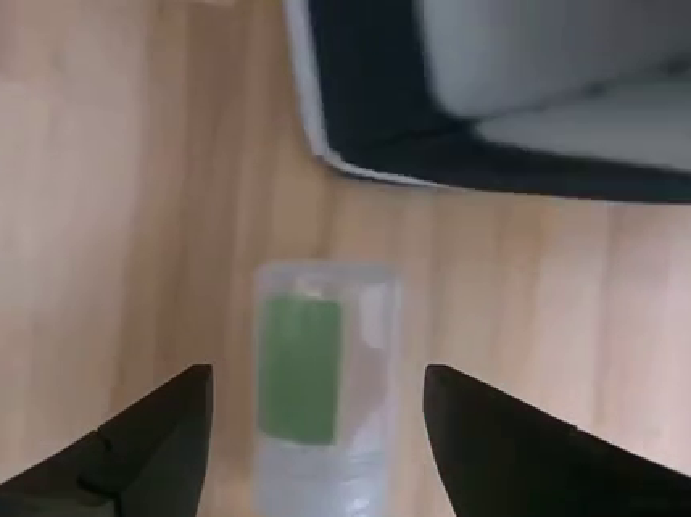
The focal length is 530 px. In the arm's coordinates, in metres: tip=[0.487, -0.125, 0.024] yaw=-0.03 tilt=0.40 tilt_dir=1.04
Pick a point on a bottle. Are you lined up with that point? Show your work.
Bottle: at (326, 300)
Where the gripper would land: (318, 374)
Error right in the image ≈ 0.002 m
Error up in the image ≈ 0.016 m
Image right, in the arm's axes = (cos(yaw), sin(yaw)) = (cos(-0.03), sin(-0.03)) = (1.000, -0.030)
Image up, in the arm's axes = (-sin(yaw), cos(yaw)) = (0.030, 1.000)
Move = error right * image right + error up * image up = 0.002 * (1.000, -0.030) + 0.016 * (0.030, 1.000) = (0.002, 0.016) m
Goal = tip + move = (0.487, -0.125) + (0.002, 0.016) = (0.489, -0.109) m
Distance to move = sqrt(0.002^2 + 0.016^2) = 0.016 m
Lined up (within 0.02 m)? 0.016 < 0.02, so yes
